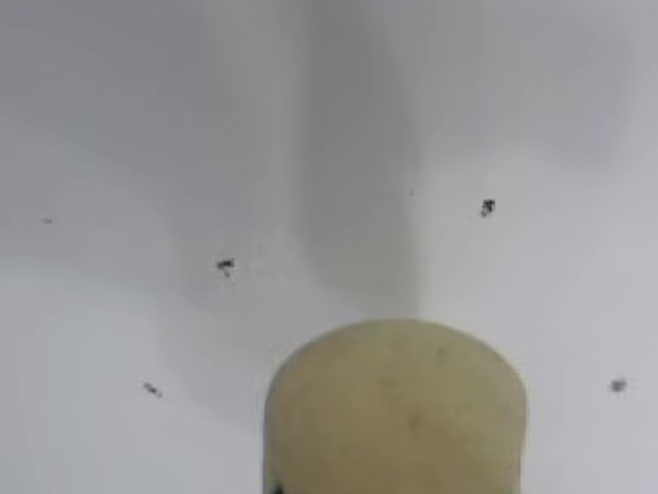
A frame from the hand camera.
I'm wondering how far the spot at (x=564, y=339) is from the spot at (x=81, y=373). Report lengths in m.
0.093
Looking at this photo, what's the depth of the spot at (x=278, y=351) (m)?
0.175
Q: distance between the spot at (x=428, y=310) and the spot at (x=485, y=276) (m)?
0.012
How far away does the spot at (x=542, y=106) sit from the point where this was shot (m)?
0.156
How far apart are the spot at (x=278, y=351) and the spot at (x=542, y=106) in real space, point to point (m)?
0.066
What is the distance between the camera and the spot at (x=81, y=373) (m)?
0.179
Can you tell how far the spot at (x=564, y=339) is from the camera (m)?
0.172
